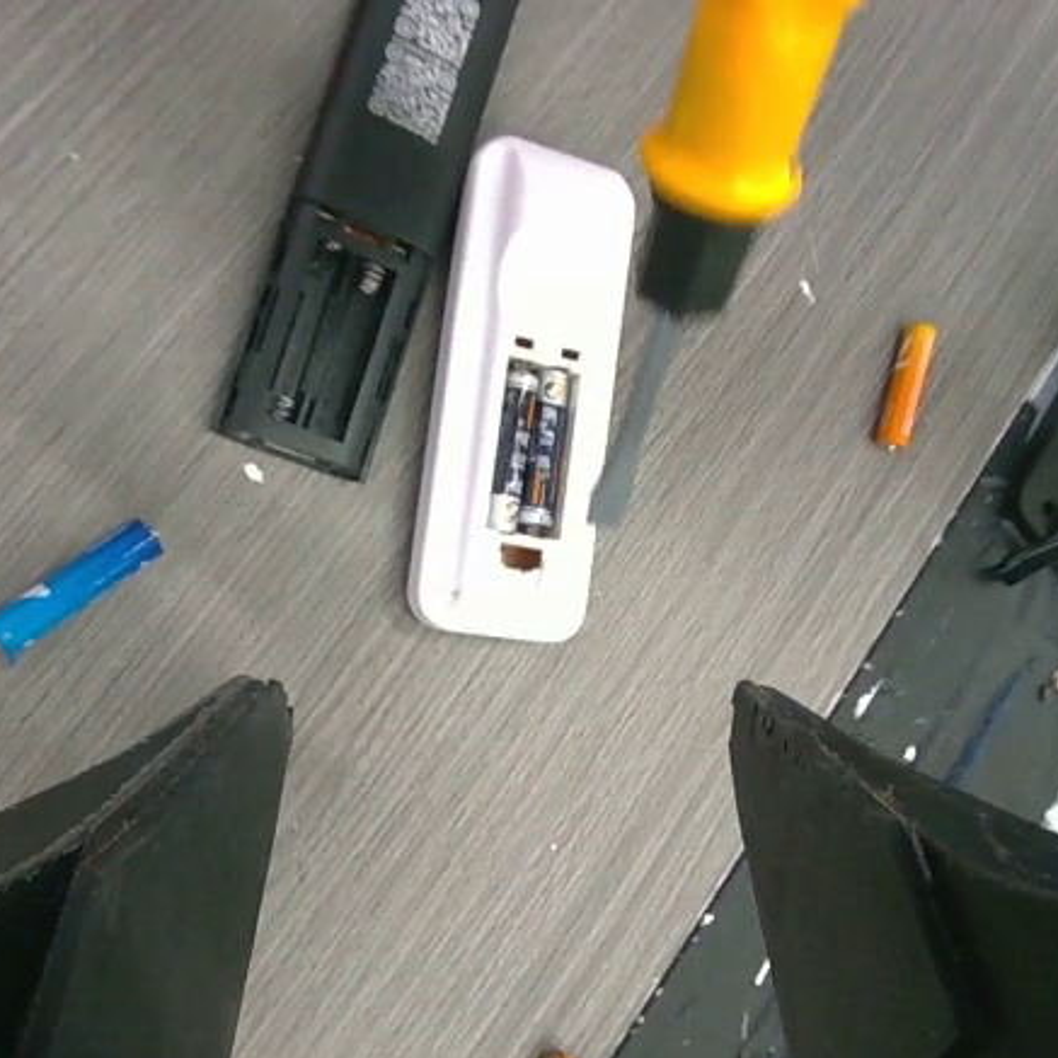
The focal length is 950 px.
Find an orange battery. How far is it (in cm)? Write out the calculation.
Pixel: (911, 369)
Edge pixels: (891, 449), (923, 322)
Size in pixels = sqrt((923 - 891)^2 + (449 - 322)^2) = 131 px
Real size ≈ 4.5 cm
Depth = focal length * real size / size in pixels = 950 * 4.5 / 131 = 32.6 cm
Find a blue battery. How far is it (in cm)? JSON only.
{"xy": [78, 582], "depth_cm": 21.7}
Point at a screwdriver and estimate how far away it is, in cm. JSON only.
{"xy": [725, 170], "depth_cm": 10.4}
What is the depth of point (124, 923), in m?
0.09
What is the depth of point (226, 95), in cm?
23.5
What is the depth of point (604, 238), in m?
0.26
